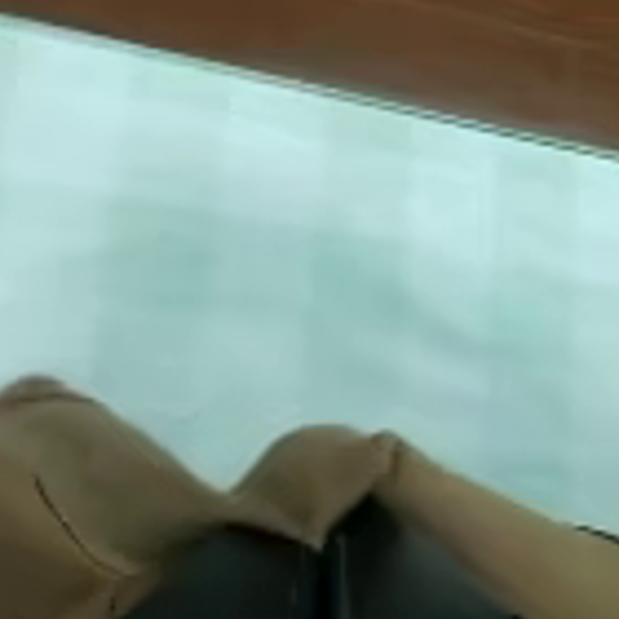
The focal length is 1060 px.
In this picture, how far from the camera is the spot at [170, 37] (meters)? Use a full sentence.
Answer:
The distance between the lens and the spot at [170, 37] is 0.397 metres.
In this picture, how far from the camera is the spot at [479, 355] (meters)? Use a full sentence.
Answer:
The distance between the lens and the spot at [479, 355] is 0.412 metres.
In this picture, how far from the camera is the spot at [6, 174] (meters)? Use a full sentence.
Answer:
The distance between the lens and the spot at [6, 174] is 0.369 metres.
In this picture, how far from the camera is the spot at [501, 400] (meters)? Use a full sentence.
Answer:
The distance between the lens and the spot at [501, 400] is 0.411 metres.
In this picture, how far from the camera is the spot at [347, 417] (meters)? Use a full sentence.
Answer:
The distance between the lens and the spot at [347, 417] is 0.389 metres.
